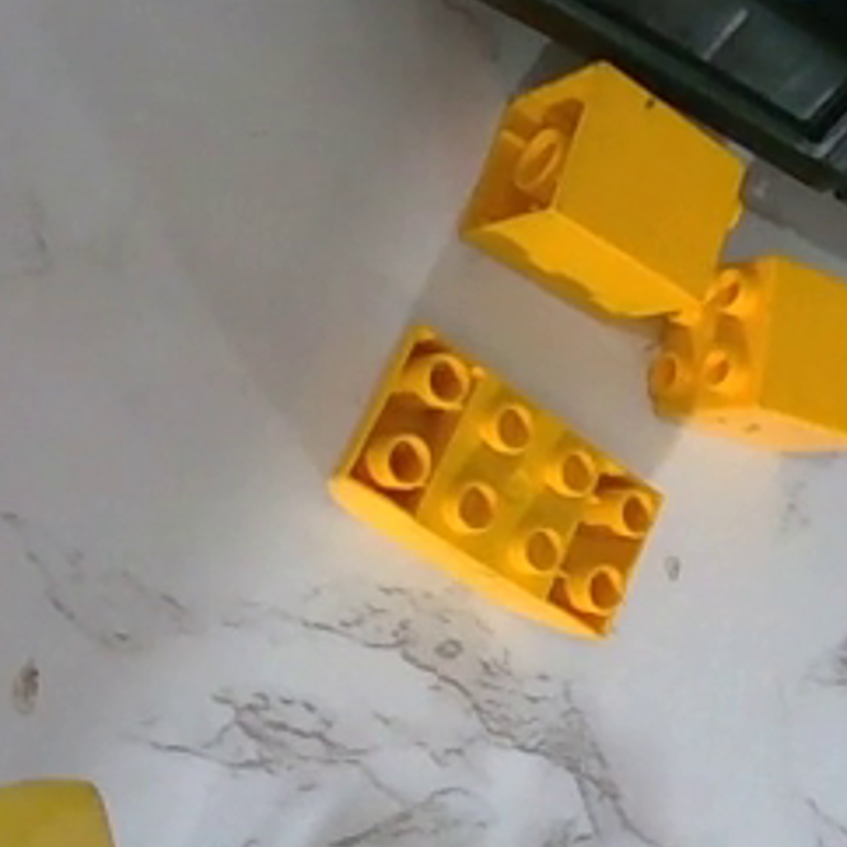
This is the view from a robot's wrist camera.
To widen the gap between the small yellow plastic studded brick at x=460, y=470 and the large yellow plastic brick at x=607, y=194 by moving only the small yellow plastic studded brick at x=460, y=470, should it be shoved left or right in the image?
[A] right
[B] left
[B]
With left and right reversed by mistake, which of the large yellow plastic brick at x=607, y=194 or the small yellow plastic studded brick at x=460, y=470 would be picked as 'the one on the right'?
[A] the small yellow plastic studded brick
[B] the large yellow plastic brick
[A]
